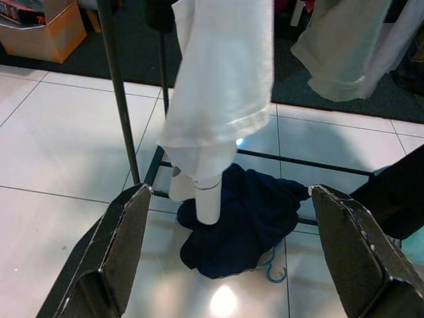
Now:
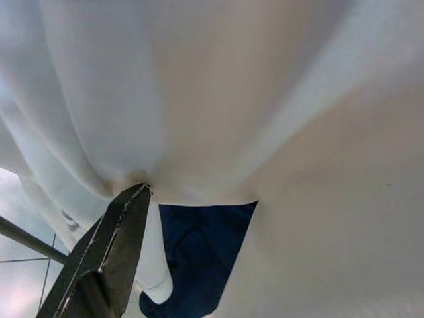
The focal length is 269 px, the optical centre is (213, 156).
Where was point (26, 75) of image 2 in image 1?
out of view
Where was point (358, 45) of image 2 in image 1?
out of view
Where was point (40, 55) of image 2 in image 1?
out of view
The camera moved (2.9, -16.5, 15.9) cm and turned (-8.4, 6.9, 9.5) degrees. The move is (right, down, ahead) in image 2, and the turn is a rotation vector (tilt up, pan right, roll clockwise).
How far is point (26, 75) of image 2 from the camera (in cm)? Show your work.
Match in image 1: out of view, so can't triangulate
Depth by eye ≈ 6.8 cm
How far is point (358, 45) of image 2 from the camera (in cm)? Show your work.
Match in image 1: out of view, so can't triangulate
Depth by eye ≈ 7.0 cm
